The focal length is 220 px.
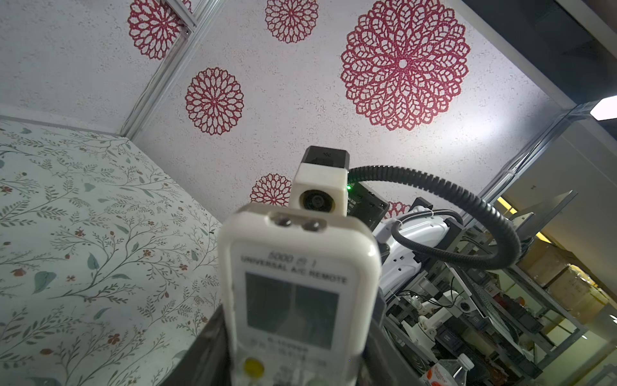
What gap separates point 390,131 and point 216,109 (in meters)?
0.586

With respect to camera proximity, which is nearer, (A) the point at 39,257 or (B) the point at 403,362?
(B) the point at 403,362

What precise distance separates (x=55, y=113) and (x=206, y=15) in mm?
492

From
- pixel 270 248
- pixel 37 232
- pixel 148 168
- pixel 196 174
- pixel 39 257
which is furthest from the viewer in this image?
pixel 196 174

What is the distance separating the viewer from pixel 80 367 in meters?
0.243

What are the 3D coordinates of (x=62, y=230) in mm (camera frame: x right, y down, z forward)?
(-367, 59, 348)

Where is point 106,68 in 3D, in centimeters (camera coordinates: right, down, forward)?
(-49.6, -31.1, 58.3)

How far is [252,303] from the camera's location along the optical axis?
0.072m

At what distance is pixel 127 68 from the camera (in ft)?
2.064

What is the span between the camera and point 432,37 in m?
0.648

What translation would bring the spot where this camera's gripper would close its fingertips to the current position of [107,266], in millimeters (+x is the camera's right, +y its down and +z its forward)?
(-297, 64, 259)

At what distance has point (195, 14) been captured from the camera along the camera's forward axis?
0.672m

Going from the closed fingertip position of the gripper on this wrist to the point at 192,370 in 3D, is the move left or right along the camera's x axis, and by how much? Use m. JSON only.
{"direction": "left", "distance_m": 0.028}

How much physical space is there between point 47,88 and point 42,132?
109 millimetres

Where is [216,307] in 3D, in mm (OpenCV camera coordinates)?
(-29, 42, 84)

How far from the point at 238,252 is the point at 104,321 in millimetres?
360

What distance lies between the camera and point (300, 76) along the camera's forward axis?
70.1cm

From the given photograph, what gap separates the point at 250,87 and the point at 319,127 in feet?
0.869

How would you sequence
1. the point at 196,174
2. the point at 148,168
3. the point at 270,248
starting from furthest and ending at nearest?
the point at 196,174 → the point at 148,168 → the point at 270,248

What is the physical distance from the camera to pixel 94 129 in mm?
660

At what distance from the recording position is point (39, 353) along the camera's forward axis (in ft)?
0.754

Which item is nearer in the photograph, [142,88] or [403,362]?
[403,362]

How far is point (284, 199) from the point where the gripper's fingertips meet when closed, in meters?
0.665

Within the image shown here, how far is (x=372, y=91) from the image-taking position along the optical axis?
684 millimetres

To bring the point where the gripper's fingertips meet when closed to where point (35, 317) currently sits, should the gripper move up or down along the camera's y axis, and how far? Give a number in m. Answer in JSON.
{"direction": "down", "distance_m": 0.087}

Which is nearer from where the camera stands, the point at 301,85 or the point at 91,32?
the point at 91,32

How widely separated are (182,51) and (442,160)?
2.958 ft
